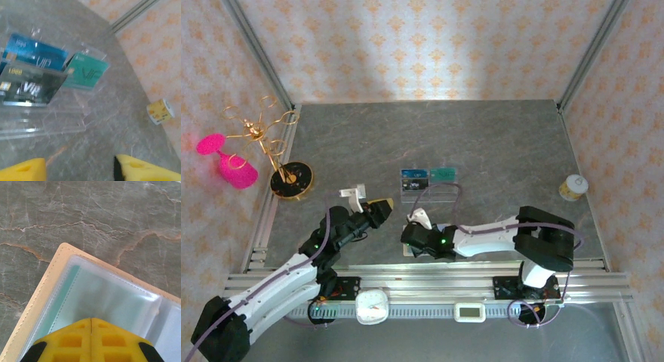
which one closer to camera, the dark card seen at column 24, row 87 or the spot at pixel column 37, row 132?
dark card seen at column 24, row 87
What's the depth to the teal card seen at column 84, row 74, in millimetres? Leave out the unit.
305
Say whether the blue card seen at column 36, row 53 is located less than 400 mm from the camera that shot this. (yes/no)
yes
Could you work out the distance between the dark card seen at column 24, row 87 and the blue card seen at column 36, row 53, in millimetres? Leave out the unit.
41
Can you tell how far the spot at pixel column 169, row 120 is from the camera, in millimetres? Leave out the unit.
762
